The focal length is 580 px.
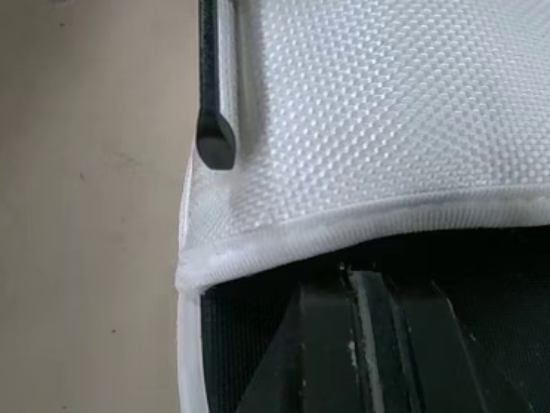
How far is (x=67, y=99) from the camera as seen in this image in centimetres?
14.1

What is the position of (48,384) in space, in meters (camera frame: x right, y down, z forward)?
(-0.041, 0.032, 0.105)

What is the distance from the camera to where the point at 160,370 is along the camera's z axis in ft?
0.35

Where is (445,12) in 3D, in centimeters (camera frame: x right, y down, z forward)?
(2.9, -3.3, 9.8)

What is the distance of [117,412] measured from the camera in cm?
10.3

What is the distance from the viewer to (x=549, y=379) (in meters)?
0.10

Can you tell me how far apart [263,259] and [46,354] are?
5.0 cm

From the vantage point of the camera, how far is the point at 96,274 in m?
0.12

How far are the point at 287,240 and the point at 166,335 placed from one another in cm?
4.0

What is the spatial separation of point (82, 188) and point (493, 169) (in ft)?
0.28

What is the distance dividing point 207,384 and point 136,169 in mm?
56

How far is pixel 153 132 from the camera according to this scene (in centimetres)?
13.9

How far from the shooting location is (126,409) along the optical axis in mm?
104

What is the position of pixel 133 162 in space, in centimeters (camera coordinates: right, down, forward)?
(-3.2, -1.0, 13.4)

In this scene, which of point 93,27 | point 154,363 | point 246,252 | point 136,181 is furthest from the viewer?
point 93,27

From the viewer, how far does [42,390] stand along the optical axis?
105mm

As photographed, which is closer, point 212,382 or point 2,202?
point 212,382

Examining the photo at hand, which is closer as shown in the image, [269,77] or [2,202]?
[269,77]

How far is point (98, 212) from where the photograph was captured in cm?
12.5

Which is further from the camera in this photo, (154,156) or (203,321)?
(154,156)

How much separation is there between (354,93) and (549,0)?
0.05 m

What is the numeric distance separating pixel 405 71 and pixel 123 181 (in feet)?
0.23

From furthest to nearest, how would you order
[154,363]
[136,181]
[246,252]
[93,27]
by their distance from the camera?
[93,27]
[136,181]
[154,363]
[246,252]
